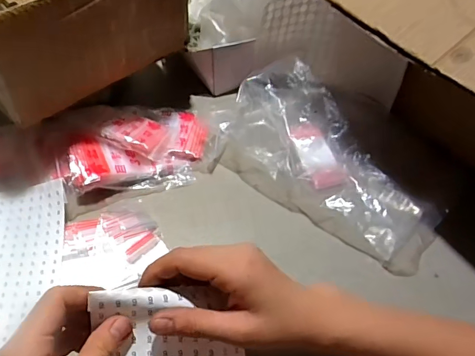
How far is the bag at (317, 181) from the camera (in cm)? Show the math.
Edges: (197, 97), (427, 249)
Physical size ≈ 32.3 cm
Size in the image = √((427 − 197)² + (249 − 97)²) = 276 px
Focal length ≈ 400 px
Distance = focal length × physical size ÷ size in the image = 400 × 32.3 ÷ 276 = 46.8 cm
